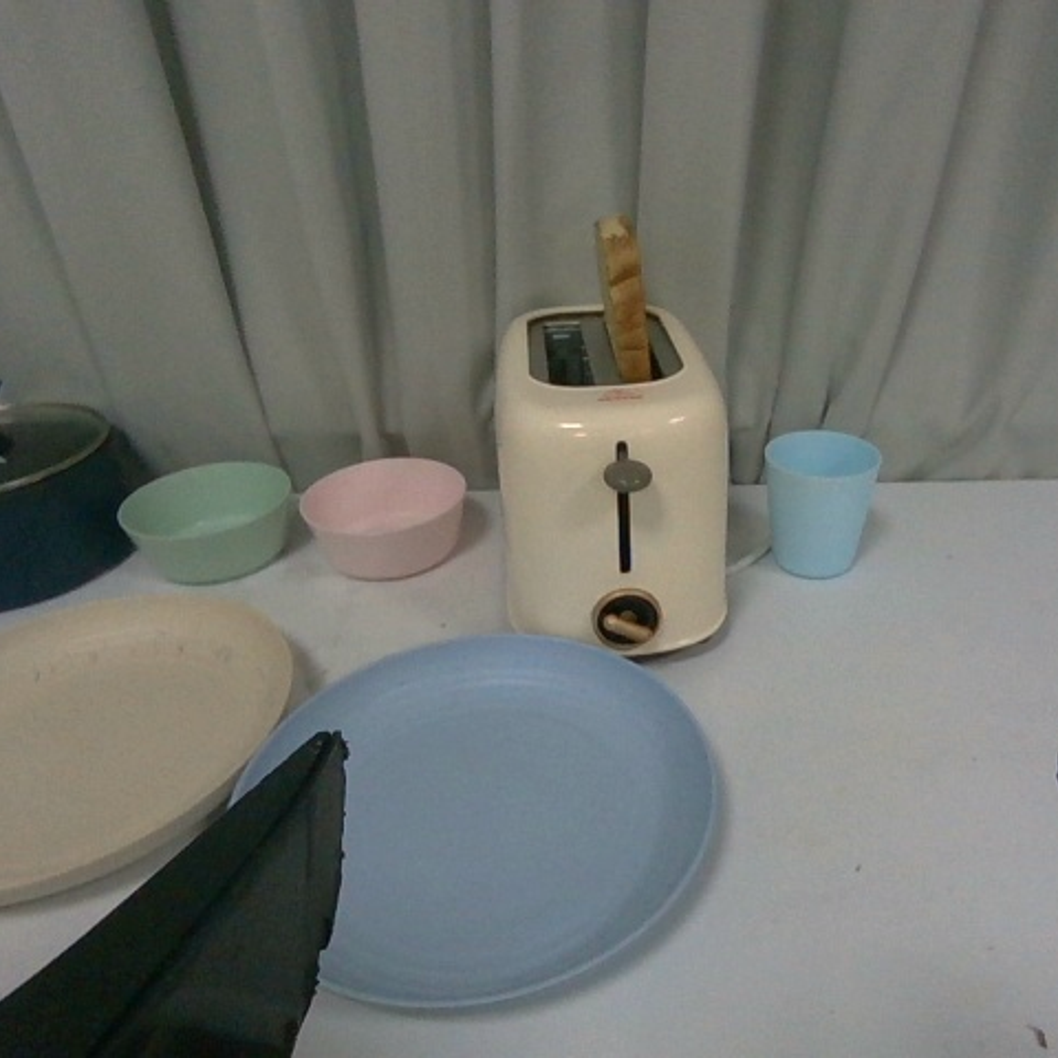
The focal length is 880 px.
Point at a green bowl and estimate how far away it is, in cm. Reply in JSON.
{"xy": [168, 516], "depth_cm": 65.8}
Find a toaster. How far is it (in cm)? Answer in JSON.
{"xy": [613, 468], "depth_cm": 45.1}
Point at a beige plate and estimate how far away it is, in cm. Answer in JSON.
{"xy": [76, 739], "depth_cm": 47.6}
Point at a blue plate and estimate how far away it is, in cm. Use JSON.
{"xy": [532, 776], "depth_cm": 44.4}
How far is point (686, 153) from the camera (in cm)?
56.1
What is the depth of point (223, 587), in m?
0.614
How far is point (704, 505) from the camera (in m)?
0.491
